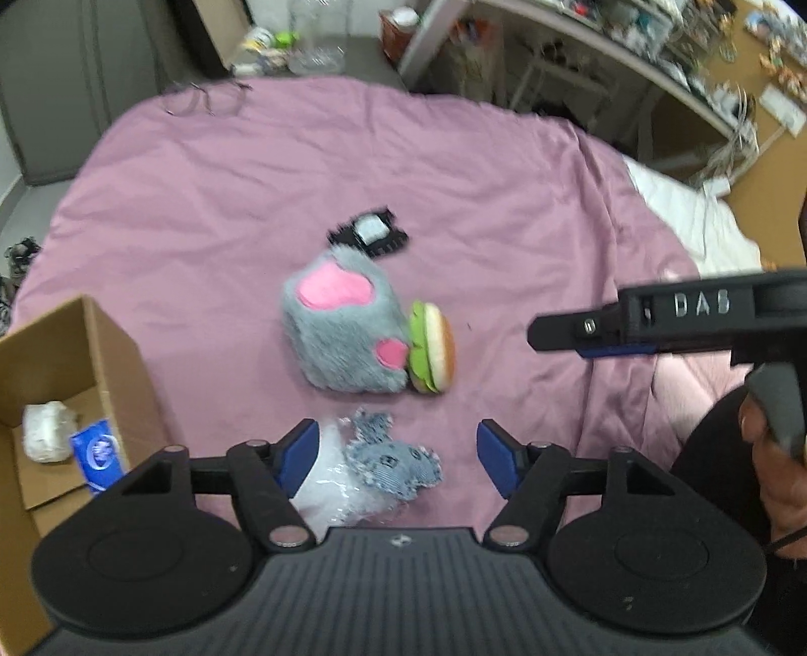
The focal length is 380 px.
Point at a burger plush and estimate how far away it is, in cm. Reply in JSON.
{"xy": [433, 353], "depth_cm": 23.6}
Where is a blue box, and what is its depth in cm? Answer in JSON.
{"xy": [96, 449], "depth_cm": 17.1}
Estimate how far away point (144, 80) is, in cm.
71.7
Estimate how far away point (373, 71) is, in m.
0.62
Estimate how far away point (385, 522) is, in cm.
21.7
